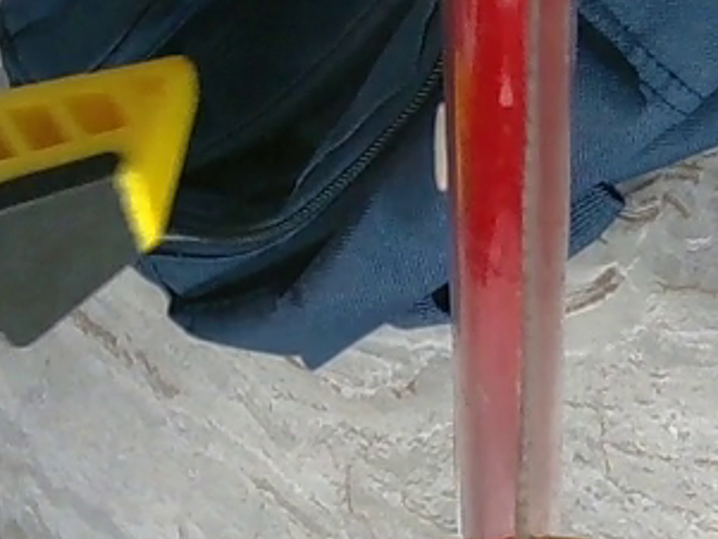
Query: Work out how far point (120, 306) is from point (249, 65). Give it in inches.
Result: About 8.7 in.
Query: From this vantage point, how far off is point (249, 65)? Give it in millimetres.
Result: About 245 mm.
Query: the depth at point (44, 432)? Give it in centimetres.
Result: About 52.1 cm.
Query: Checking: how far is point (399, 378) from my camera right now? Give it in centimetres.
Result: About 30.2 cm.
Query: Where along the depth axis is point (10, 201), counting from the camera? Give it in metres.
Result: About 0.175 m.
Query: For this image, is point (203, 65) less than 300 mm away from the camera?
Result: Yes.
